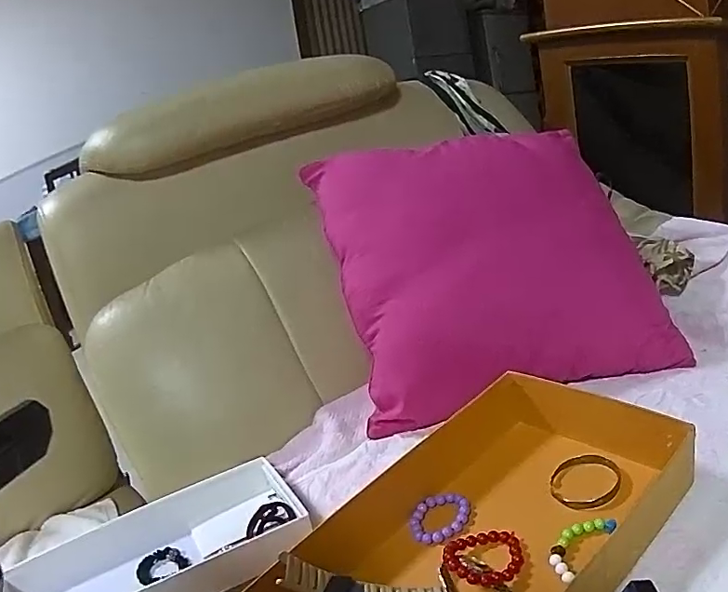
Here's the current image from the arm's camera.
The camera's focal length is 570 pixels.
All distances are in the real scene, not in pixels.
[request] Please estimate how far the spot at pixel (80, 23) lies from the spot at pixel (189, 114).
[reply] About 139.7 inches
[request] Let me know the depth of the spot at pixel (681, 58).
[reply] About 33.0 inches
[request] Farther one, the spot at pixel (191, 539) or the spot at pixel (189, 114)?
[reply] The spot at pixel (189, 114)
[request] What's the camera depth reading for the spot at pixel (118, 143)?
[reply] About 28.5 inches
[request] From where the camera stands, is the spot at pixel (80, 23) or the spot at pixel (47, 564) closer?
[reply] The spot at pixel (47, 564)
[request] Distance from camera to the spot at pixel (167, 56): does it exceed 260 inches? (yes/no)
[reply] No
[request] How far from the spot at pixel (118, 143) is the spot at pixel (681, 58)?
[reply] About 35.2 inches
